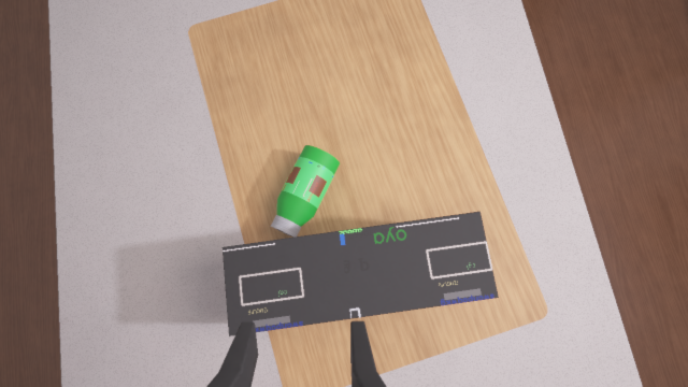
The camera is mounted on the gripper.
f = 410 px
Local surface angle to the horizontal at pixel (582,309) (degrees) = 0
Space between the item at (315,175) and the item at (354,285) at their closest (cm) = 1.0
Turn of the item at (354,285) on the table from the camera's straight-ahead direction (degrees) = 85
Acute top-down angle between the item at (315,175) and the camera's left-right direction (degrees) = 65
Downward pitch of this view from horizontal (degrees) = 78
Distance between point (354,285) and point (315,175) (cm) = 13.7
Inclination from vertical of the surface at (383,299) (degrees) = 90
